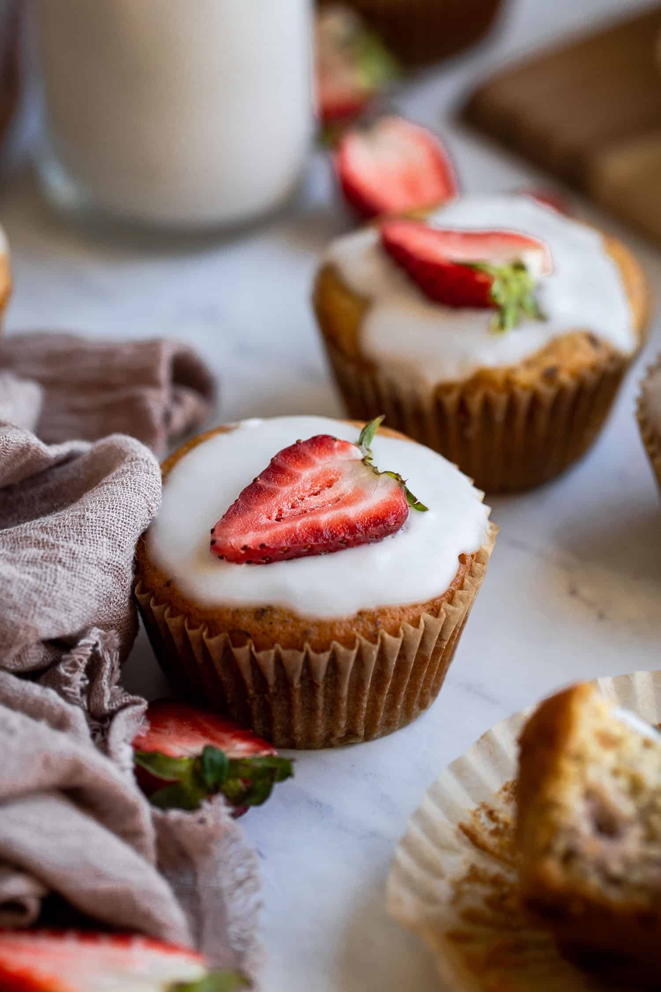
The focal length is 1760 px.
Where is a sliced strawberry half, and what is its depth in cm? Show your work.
Location: (313, 504)
Edge pixels: (212, 538), (400, 476)
Size in the image = √((400 − 212)² + (538 − 476)²) = 198 px
Physical size ≈ 4.0 cm
Depth = focal length × physical size / size in the image = 1760 × 4.0 / 198 = 35.6 cm
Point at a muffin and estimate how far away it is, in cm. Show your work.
Location: (311, 601)
Edge pixels: (139, 574), (480, 577)
Size in the image = √((480 − 139)² + (577 − 574)²) = 341 px
Physical size ≈ 7.0 cm
Depth = focal length × physical size / size in the image = 1760 × 7.0 / 341 = 36.1 cm
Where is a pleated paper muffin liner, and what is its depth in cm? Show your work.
Location: (314, 676)
Edge pixels: (168, 676), (448, 665)
Size in the image = √((448 − 168)² + (676 − 665)²) = 280 px
Physical size ≈ 5.8 cm
Depth = focal length × physical size / size in the image = 1760 × 5.8 / 280 = 36.5 cm
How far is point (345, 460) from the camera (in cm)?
36.4
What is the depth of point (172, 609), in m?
0.36
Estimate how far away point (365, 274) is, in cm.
44.6
